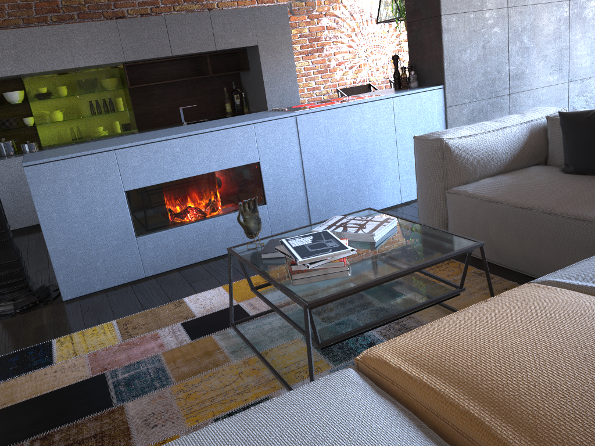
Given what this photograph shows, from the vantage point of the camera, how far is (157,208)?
319 cm

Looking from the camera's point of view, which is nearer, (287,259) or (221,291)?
(287,259)

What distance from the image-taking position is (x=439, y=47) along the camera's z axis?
3886 mm

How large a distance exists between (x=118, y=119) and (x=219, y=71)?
4.60 feet

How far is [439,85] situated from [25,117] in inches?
164

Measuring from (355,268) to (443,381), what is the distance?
71 cm

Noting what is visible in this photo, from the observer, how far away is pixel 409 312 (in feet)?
6.24

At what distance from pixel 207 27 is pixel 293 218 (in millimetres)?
2785

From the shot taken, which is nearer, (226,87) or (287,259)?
(287,259)

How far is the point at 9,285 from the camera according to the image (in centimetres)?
303

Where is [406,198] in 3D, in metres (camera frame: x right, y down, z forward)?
(0.85, -0.22, 4.01)

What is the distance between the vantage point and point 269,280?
6.11 ft

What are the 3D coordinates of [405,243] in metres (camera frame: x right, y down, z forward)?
(0.42, 0.07, 2.03)

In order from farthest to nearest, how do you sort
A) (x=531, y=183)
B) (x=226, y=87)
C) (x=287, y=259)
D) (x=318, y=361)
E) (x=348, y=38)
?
(x=348, y=38)
(x=226, y=87)
(x=531, y=183)
(x=318, y=361)
(x=287, y=259)

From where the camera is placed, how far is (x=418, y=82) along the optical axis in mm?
4195

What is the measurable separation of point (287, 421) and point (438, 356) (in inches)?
16.2

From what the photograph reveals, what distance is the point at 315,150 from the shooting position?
3.57m

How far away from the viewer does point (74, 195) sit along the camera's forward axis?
2942mm

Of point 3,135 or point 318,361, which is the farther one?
point 3,135

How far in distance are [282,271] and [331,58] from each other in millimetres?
5433

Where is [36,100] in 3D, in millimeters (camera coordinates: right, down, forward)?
(-2561, -1241, 5064)

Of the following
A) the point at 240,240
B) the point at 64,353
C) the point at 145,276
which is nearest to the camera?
the point at 64,353

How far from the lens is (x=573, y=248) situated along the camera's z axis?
222cm
